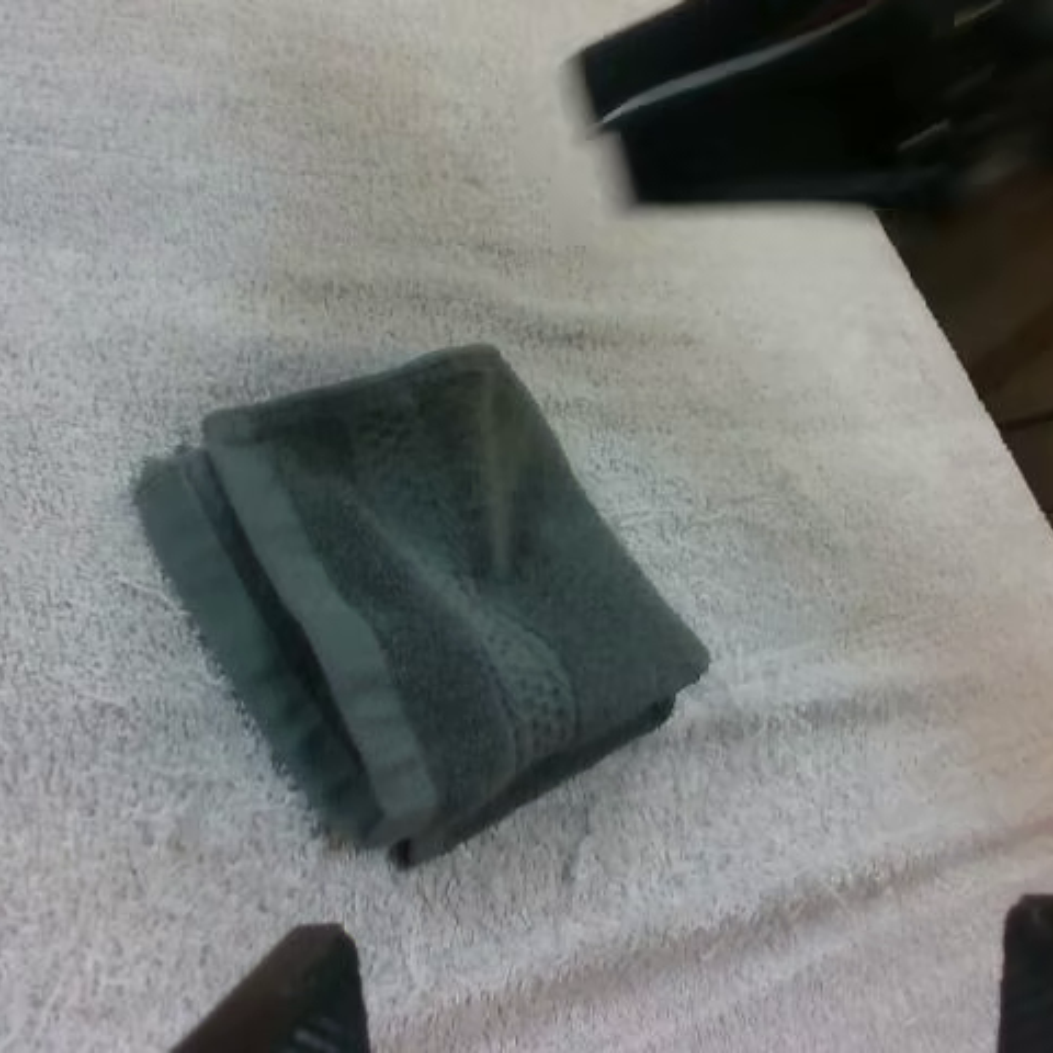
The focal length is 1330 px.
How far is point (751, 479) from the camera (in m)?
0.47
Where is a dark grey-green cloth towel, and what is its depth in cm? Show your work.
Position in the image: (389, 553)
Opposite edges: (300, 396), (545, 791)
Span in the image = √((545 − 300)² + (791 − 396)²) = 465 px
Actual span ≈ 12.1 cm
Distance = focal length × actual span / span in the image = 1330 × 12.1 / 465 = 34.6 cm
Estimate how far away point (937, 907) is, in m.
0.43
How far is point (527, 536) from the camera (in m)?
0.38
